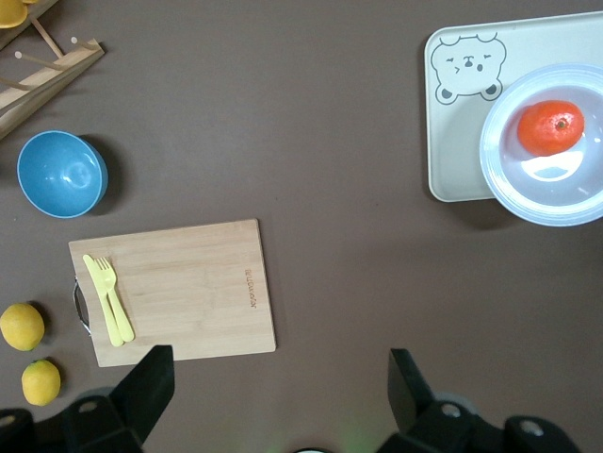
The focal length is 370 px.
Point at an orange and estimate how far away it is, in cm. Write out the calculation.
Location: (551, 125)
Edge pixels: (542, 102), (559, 152)
Size in pixels = √((559 - 542)² + (152 - 102)²) = 53 px
Real size ≈ 7.9 cm
Distance = focal length × real size / size in pixels = 370 × 7.9 / 53 = 55.2 cm
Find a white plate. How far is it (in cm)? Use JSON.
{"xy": [472, 60], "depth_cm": 56.3}
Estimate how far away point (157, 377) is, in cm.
13.7
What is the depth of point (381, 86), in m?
0.577
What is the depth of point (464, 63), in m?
0.565
